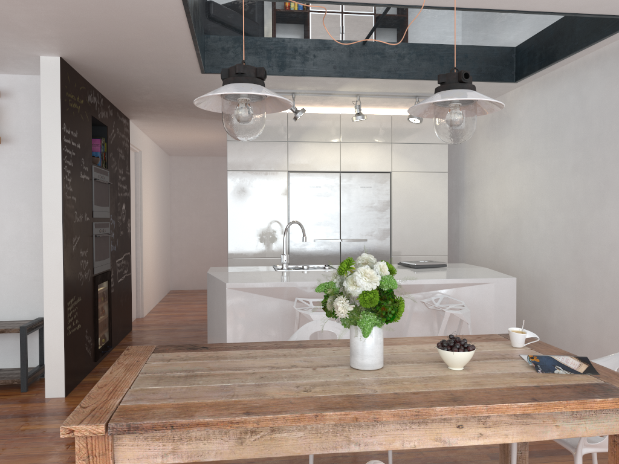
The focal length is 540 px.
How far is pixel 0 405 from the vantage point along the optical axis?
381 cm

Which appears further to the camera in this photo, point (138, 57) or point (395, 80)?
point (395, 80)

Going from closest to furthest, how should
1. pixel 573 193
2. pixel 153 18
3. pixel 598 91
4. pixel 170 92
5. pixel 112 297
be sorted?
pixel 153 18, pixel 598 91, pixel 573 193, pixel 170 92, pixel 112 297

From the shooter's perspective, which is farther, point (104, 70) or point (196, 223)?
point (196, 223)

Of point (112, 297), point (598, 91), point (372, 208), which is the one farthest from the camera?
point (372, 208)

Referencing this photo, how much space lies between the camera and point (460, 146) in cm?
618

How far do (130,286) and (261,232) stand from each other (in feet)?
6.10

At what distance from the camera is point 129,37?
3.51m

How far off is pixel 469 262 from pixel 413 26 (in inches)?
111

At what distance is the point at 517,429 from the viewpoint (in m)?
1.73

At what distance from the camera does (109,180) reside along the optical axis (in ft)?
17.4

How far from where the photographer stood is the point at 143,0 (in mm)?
2924

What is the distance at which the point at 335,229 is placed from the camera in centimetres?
575

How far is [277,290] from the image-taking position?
12.4 ft

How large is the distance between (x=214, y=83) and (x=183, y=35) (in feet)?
4.00

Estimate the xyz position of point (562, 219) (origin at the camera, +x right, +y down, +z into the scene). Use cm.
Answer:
(200, -10, 423)

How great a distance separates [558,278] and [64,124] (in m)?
4.00

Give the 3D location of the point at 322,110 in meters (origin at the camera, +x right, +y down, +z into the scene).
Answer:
(0.14, -1.32, 5.83)

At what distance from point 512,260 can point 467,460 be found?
8.33ft

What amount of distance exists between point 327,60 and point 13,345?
3.52m

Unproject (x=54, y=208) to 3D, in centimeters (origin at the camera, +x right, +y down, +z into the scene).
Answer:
(-187, -18, 393)

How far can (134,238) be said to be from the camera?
23.3 ft
